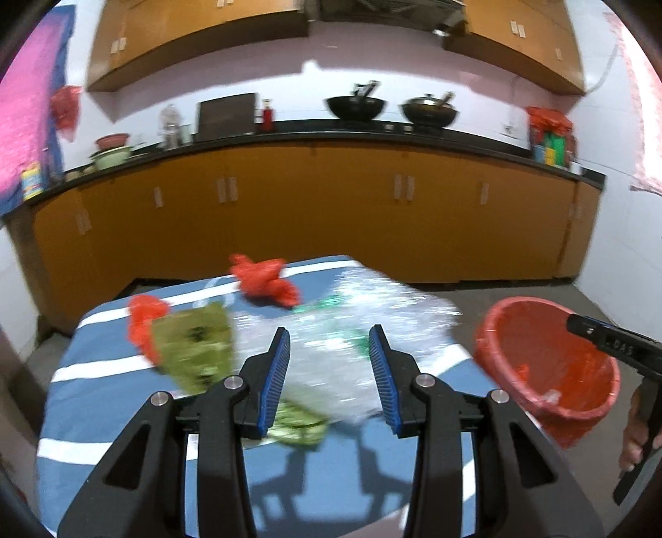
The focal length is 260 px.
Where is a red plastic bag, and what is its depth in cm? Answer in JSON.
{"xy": [265, 279], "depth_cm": 34.7}
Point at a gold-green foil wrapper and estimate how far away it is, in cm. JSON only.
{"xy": [195, 348], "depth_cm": 15.8}
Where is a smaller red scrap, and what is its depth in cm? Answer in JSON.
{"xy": [143, 319], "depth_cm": 25.1}
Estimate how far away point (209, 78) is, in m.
1.210
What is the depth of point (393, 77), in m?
1.236
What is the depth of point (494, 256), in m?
1.182
